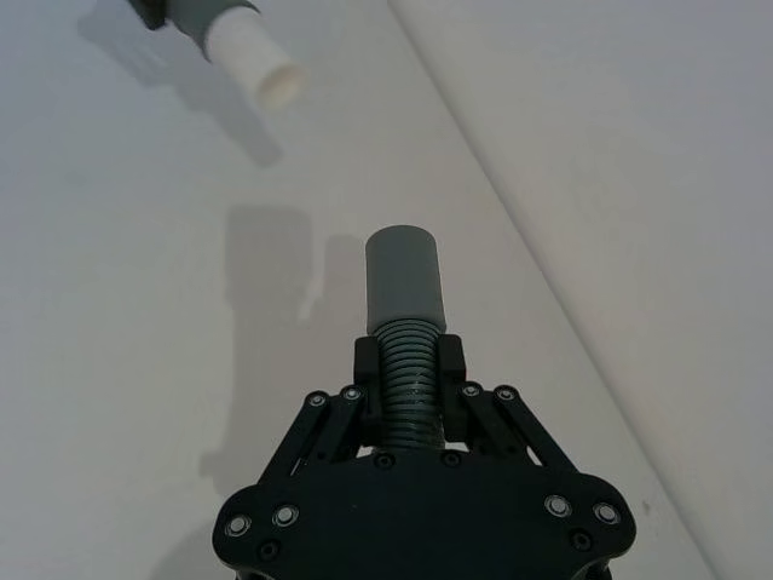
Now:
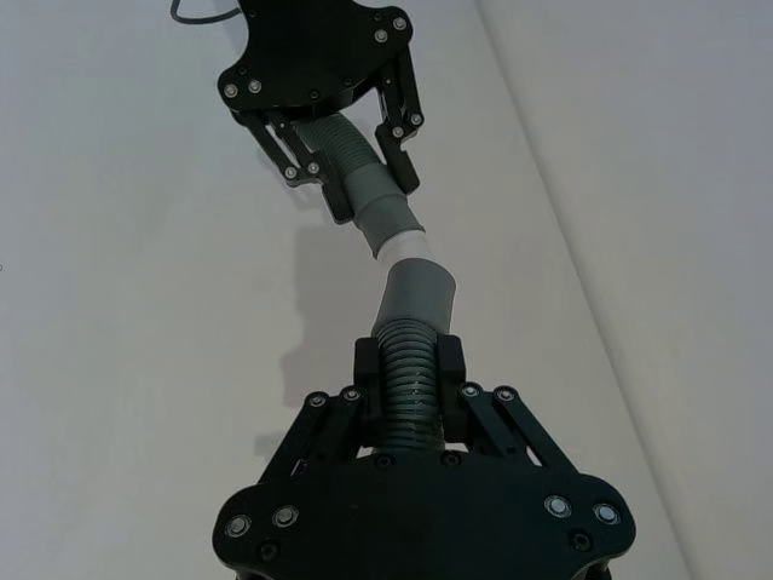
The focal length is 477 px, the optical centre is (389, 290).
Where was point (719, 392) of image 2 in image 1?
[617, 221]
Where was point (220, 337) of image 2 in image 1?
[46, 246]
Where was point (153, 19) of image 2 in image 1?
out of view
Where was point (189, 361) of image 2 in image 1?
[8, 279]
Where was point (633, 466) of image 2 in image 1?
[549, 314]
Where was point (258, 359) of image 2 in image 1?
[102, 264]
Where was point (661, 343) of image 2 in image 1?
[558, 188]
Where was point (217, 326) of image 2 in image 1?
[39, 234]
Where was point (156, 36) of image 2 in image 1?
out of view
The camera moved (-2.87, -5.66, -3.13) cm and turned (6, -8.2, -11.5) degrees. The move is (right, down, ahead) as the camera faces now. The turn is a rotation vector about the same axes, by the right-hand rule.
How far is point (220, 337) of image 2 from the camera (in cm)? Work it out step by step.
Match in image 1: (46, 246)
Lens distortion: small
With the camera's turn undone = (46, 246) rotated by (-6, 8.2, 11.5) degrees = (152, 243)
Disparity in y = 243 - 337 = -94 px
Pixels from centre = 243 - 290 = -47 px
Depth = (focal length · move down - pixels from centre · move ahead) / disparity = (477 · (-5.66) - (-47) · (-3.13)) / (-94) = (-2699.82 - 147.11) / (-94) = -2846.93 / (-94) = 30.3 cm
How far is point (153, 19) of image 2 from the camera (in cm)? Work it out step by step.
Match in image 1: out of view, so can't triangulate
Depth ≈ 35.3 cm
